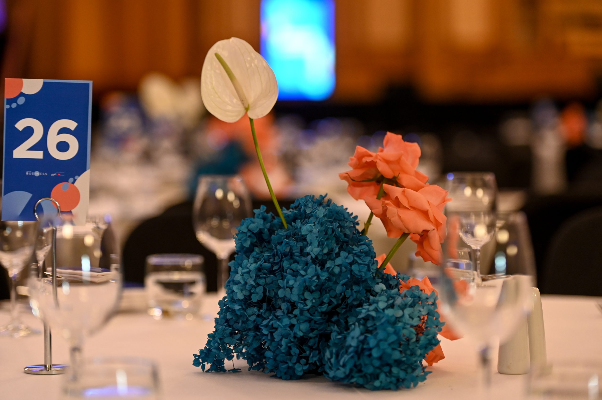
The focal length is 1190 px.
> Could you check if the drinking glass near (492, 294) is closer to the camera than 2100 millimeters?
yes
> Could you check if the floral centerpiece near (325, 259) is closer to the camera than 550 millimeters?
no
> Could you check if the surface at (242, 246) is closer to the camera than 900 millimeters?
no
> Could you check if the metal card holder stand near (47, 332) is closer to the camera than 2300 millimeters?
yes
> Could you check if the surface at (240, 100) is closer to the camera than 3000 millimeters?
yes
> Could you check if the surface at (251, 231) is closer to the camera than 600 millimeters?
no
